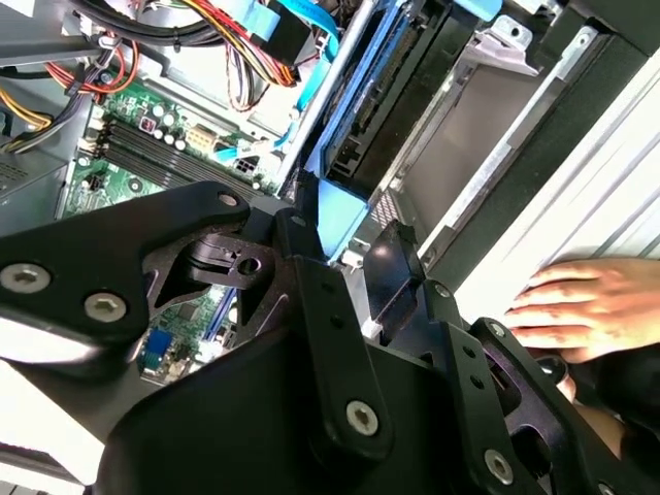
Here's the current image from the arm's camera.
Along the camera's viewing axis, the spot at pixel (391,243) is 6 in out.
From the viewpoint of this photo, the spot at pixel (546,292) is 15 in away.
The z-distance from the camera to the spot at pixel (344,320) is 3 in.
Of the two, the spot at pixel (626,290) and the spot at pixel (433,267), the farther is the spot at pixel (626,290).
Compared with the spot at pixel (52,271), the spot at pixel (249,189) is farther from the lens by 11 in.
